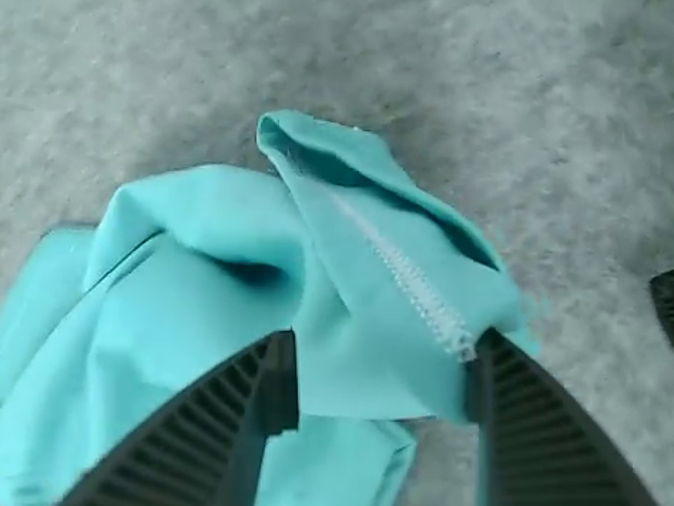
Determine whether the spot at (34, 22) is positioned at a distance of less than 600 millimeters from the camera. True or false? true
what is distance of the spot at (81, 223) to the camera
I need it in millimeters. 297 millimeters
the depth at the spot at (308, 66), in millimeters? 288 millimeters
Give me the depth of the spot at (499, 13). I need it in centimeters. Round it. 28 centimeters
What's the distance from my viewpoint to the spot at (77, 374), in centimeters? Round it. 27 centimeters
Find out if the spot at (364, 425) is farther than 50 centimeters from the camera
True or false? false
